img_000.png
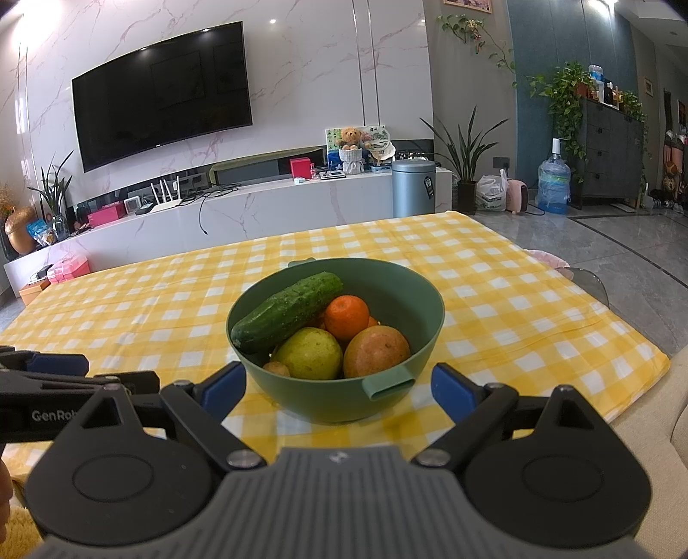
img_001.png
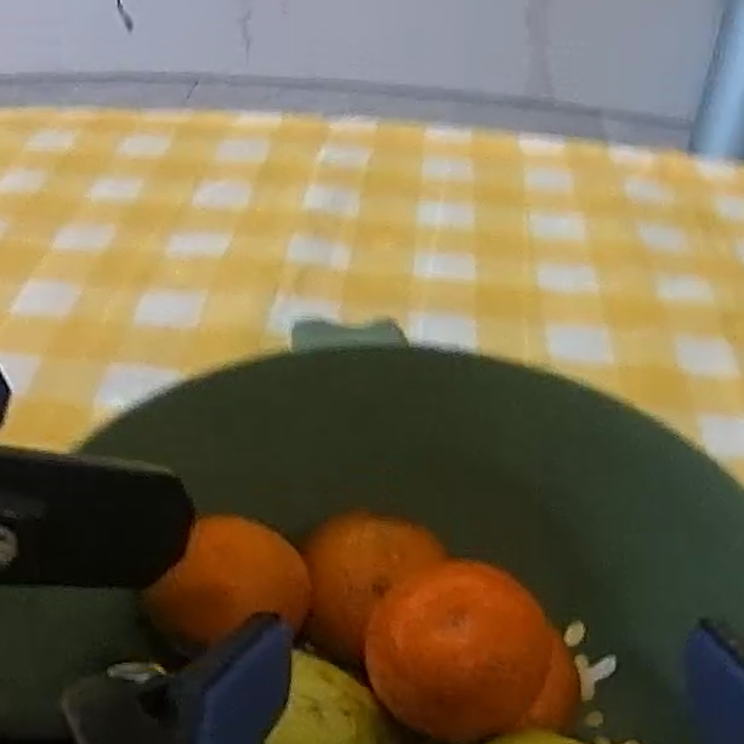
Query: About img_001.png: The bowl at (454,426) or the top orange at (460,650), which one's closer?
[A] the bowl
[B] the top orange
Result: [B] the top orange
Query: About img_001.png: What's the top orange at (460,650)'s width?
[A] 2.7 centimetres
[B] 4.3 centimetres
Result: [B] 4.3 centimetres
